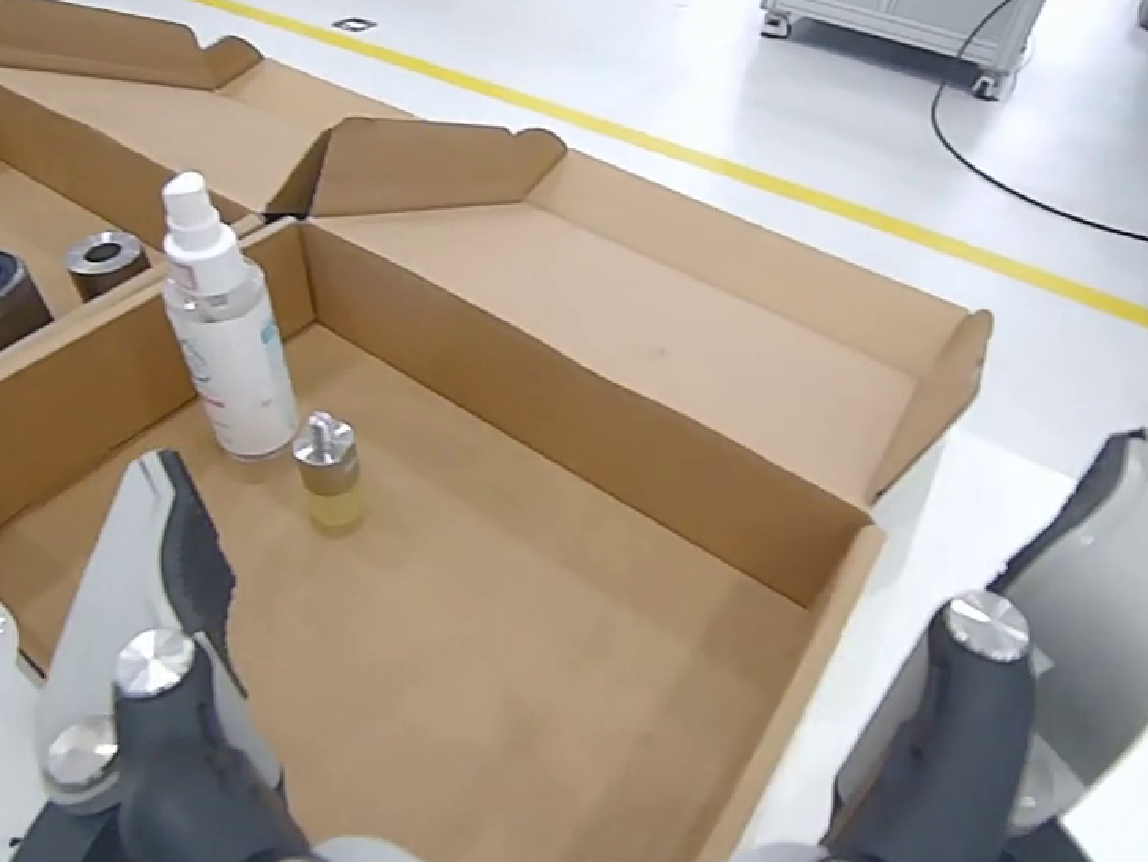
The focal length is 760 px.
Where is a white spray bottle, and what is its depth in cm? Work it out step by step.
Position in the image: (225, 345)
Opposite edges: (172, 332), (271, 301)
Size in pixels = sqrt((271 - 172)**2 + (332 - 301)**2) = 104 px
Physical size ~ 4.1 cm
Distance = focal length * physical size / size in pixels = 760 * 4.1 / 104 = 30.0 cm
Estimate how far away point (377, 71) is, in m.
2.174
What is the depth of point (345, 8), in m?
2.581
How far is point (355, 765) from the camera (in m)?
0.272
